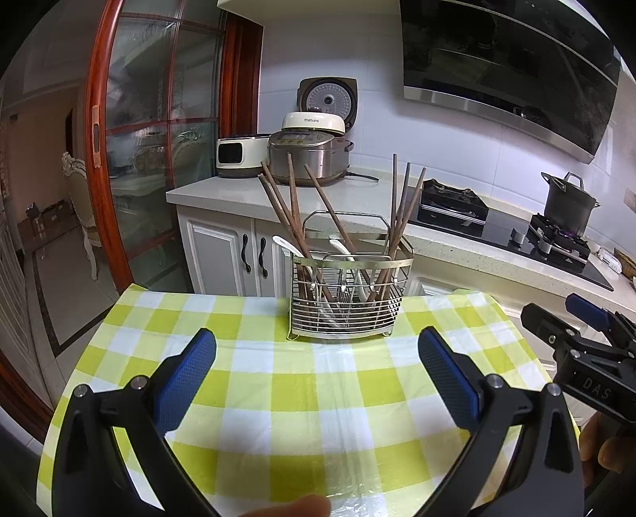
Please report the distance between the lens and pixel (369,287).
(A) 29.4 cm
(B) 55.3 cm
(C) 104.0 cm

A

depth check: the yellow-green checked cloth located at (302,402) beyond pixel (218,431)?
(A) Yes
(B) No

A

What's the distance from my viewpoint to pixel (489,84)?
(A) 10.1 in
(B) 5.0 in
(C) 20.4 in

C

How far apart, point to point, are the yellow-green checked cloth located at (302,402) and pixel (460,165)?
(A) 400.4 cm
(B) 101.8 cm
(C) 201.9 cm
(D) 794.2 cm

B

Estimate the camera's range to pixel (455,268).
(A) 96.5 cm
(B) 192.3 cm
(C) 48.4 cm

C

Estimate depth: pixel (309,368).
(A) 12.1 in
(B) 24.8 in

A

